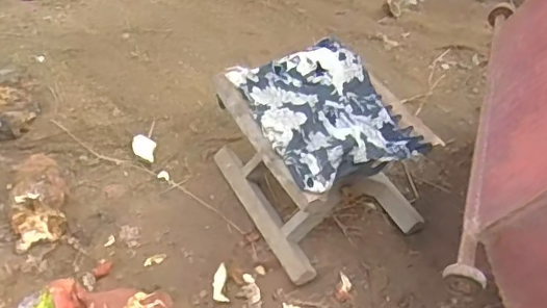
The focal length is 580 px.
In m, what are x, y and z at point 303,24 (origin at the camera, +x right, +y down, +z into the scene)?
(0.065, -0.285, 1.274)

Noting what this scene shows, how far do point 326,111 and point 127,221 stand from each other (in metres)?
0.361

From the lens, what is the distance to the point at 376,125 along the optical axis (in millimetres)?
764

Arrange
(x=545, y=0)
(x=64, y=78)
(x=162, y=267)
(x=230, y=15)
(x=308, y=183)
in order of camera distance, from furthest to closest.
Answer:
1. (x=230, y=15)
2. (x=64, y=78)
3. (x=162, y=267)
4. (x=545, y=0)
5. (x=308, y=183)

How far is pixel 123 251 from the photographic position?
86.7 centimetres

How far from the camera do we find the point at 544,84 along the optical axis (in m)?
0.670

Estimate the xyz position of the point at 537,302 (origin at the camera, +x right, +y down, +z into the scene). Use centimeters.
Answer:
(29.2, 16.4, 64.2)

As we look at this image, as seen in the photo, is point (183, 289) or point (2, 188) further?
point (2, 188)

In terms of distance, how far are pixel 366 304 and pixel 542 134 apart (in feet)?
1.114

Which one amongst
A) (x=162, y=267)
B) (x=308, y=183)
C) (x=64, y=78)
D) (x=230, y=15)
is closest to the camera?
(x=308, y=183)

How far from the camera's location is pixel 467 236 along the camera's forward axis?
0.624 metres

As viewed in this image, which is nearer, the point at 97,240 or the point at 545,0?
the point at 545,0

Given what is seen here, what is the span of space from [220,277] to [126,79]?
0.451 m

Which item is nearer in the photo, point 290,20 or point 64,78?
point 64,78

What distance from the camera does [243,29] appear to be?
4.057ft

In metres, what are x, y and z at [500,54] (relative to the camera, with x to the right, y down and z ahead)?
(0.321, -0.140, 0.818)

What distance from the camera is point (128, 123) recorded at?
40.26 inches

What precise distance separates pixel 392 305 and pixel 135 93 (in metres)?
0.593

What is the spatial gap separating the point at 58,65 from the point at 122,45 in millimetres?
129

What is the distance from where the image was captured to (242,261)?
2.809 feet

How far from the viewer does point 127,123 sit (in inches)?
40.21

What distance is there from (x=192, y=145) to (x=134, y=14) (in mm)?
414

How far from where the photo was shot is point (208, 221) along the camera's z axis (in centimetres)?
91.5
